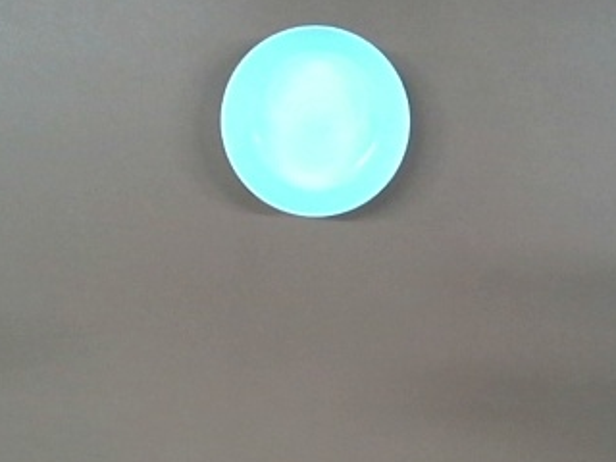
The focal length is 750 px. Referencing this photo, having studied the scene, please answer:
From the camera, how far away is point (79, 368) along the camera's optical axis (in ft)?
1.813

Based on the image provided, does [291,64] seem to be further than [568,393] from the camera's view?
No

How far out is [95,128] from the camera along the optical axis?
52.4 centimetres

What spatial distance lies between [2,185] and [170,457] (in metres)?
0.233

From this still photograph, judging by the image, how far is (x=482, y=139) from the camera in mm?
518

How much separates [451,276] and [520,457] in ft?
0.503

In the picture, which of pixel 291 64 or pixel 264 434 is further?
pixel 264 434

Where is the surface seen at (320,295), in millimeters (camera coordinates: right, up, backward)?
(9, -47, -539)

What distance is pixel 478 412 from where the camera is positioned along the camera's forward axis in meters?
0.550

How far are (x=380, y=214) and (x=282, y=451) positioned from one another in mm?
195

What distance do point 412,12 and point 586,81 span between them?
0.422 ft

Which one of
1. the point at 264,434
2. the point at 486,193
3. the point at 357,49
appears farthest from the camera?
the point at 264,434

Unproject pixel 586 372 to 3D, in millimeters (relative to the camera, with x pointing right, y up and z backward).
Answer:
(208, -106, -543)

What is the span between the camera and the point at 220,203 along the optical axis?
0.530 m

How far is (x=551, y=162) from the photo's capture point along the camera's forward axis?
519 millimetres

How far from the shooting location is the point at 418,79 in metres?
0.513

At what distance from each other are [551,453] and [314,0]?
14.72 inches

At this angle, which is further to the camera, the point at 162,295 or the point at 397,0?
the point at 162,295

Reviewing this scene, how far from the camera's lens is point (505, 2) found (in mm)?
503

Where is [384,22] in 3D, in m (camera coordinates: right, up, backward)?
(0.052, 0.140, -0.508)

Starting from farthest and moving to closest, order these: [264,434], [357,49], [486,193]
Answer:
[264,434]
[486,193]
[357,49]

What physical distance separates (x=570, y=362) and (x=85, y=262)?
1.188 ft

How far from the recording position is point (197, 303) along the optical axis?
54.2cm
